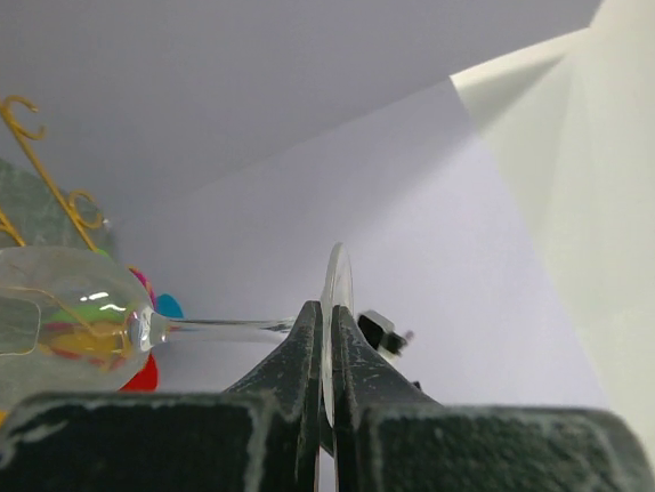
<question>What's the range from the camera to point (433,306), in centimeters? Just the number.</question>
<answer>91.3</answer>
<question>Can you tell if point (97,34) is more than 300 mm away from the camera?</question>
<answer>Yes.</answer>
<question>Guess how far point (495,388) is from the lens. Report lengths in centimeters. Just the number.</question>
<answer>86.9</answer>
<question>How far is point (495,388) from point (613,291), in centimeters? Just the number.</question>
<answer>31.5</answer>
